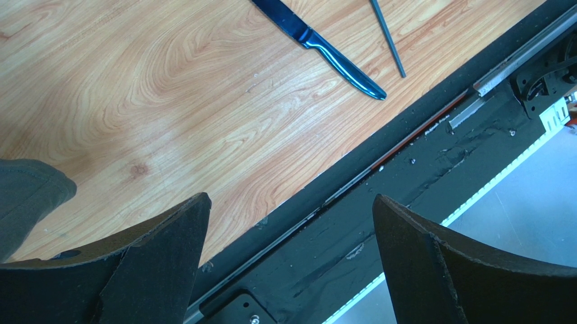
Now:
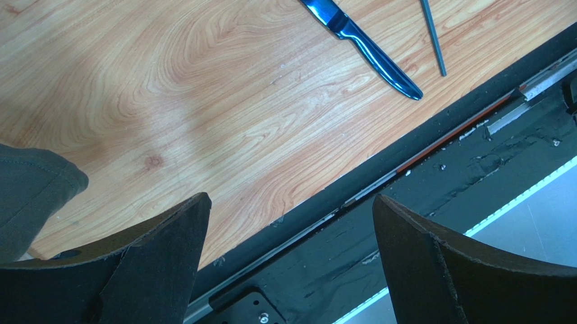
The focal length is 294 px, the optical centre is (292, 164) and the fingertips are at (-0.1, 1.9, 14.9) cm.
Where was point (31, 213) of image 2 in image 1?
[24, 212]
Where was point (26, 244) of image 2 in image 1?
[20, 239]
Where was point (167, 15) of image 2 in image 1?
[147, 34]
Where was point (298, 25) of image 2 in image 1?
[268, 38]
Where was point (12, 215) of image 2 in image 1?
[6, 213]
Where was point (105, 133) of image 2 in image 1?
[91, 145]
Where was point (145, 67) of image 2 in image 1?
[128, 82]
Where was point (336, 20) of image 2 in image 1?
[301, 32]
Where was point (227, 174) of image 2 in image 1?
[210, 178]
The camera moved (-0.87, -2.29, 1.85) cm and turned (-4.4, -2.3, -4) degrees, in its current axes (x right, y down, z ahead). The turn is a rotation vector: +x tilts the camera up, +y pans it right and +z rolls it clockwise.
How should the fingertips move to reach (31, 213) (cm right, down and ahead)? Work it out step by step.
Match in image 1: (24, 212)
Lens distortion: small
Corrected for the turn = (24, 212) rotated by (4.4, 2.3, 4) degrees = (45, 170)
Disparity in y = 170 - 213 = -43 px
Pixels from centre = 170 - 164 = 6 px
Depth = (focal length × move down - pixels from centre × move ahead) / disparity = (294 × (-2.29) - 6 × 1.85) / (-43) = (-673.26 - 11.1) / (-43) = -684.36 / (-43) = 15.9 cm
Right of the camera ≈ -14.3 cm
Down from the camera ≈ 2.7 cm
Offset = (right, down, depth) - fingertips = (-14.3, 2.7, 15.9) - (-0.1, 1.9, 14.9) = (-14.2, 0.8, 1.0) cm
Would the fingertips close on that exact spot? no
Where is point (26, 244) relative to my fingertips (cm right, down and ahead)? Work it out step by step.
Match in image 1: (20, 239)
Lens distortion: small
Corrected for the turn = (20, 239) rotated by (4.4, 2.3, 4) degrees = (41, 196)
Disparity in y = 196 - 244 = -48 px
Pixels from centre = 196 - 164 = 32 px
Depth = (focal length × move down - pixels from centre × move ahead) / disparity = (294 × (-2.29) - 32 × 1.85) / (-48) = (-673.26 - 59.2) / (-48) = -732.46 / (-48) = 15.3 cm
Right of the camera ≈ -14.0 cm
Down from the camera ≈ 4.2 cm
Offset = (right, down, depth) - fingertips = (-14.0, 4.2, 15.3) - (-0.1, 1.9, 14.9) = (-13.9, 2.3, 0.4) cm
Would the fingertips close on that exact spot? no
